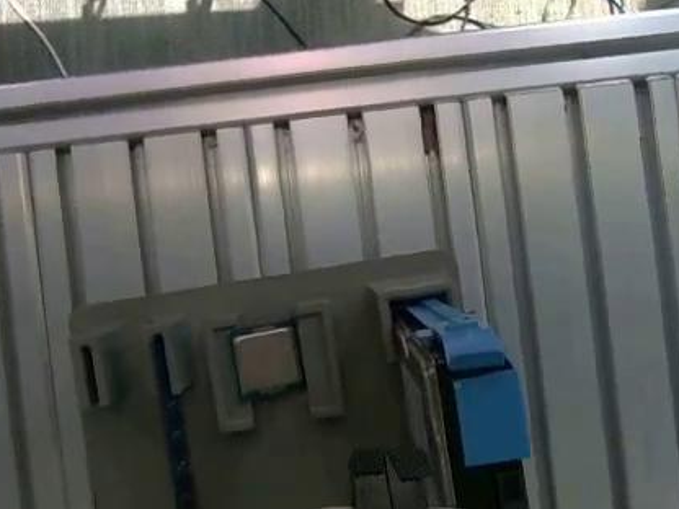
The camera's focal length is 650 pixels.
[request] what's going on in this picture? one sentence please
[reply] a grey plastic fixture with a few slots and holders sits on a ridged metal surface, with a small silver square piece and a blue-and-black part in it, and some thin wires are visible along the top.
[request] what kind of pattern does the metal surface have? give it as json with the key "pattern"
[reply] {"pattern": "parallel grooves"}
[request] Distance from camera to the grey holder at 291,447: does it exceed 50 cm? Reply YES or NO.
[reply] NO
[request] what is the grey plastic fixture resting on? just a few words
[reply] a grooved metal surface
